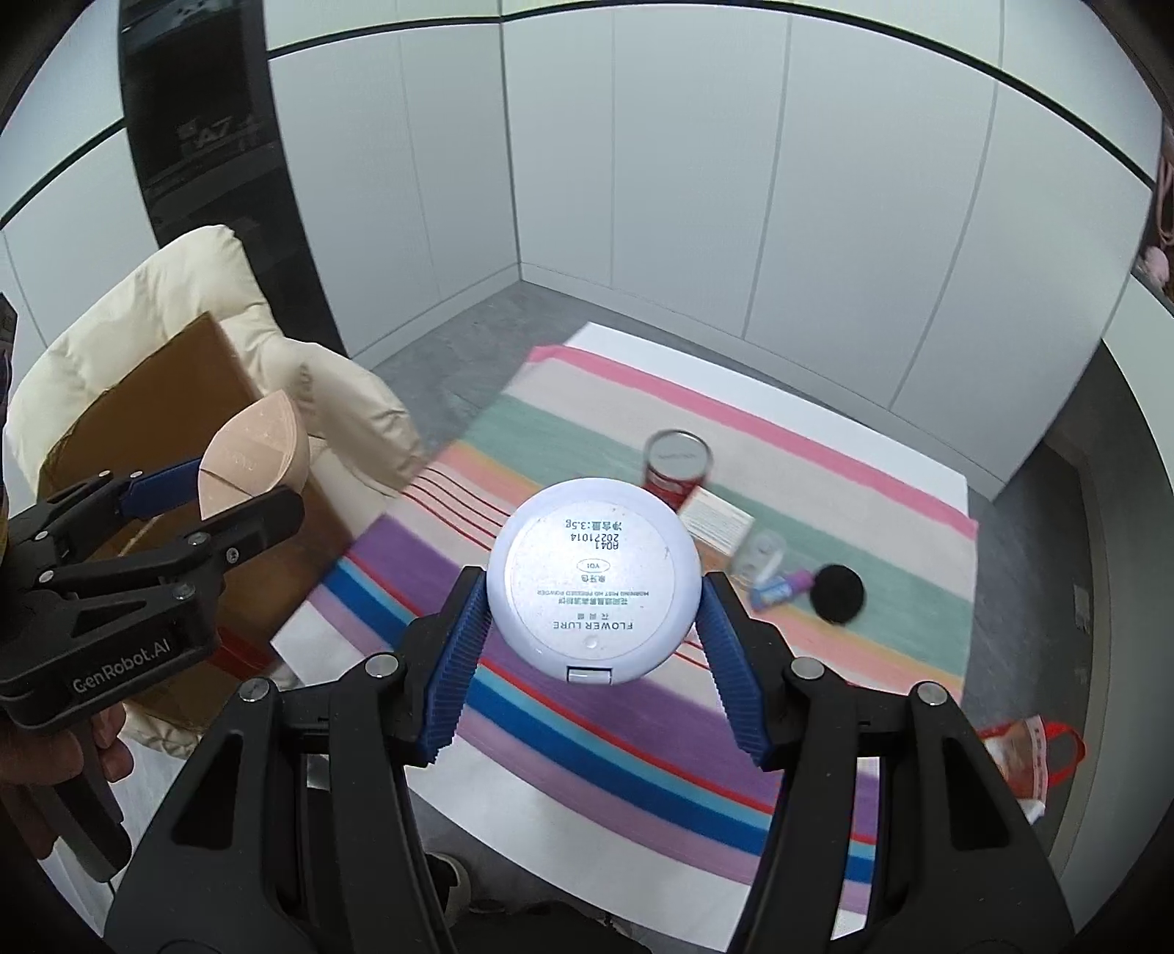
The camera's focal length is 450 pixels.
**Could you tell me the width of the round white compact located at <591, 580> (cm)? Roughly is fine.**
5 cm

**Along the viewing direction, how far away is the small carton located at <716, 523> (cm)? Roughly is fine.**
33 cm

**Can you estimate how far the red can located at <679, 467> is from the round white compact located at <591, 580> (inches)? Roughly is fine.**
10 in

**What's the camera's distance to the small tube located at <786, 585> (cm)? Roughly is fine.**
33 cm

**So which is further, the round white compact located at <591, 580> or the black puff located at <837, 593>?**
the black puff

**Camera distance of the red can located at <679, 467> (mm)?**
359 mm

